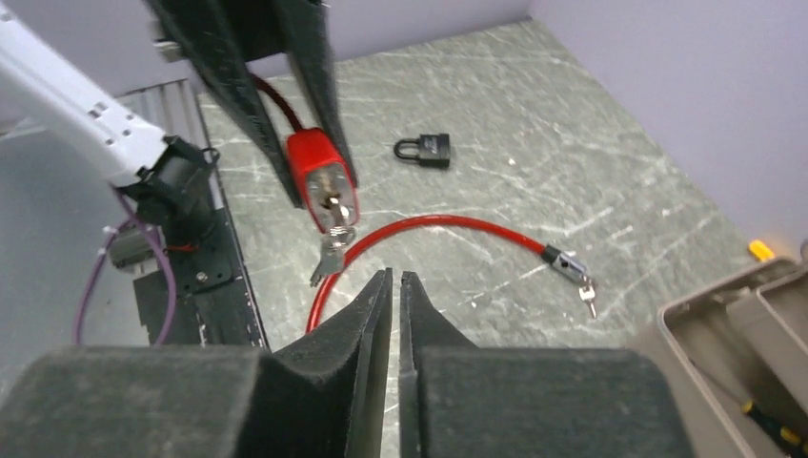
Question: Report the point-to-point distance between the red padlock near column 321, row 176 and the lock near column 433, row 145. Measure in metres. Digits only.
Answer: 0.506

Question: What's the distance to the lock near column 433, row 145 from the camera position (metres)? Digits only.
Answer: 0.643

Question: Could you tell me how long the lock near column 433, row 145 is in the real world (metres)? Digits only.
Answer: 0.089

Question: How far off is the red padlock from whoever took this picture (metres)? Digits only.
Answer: 0.153

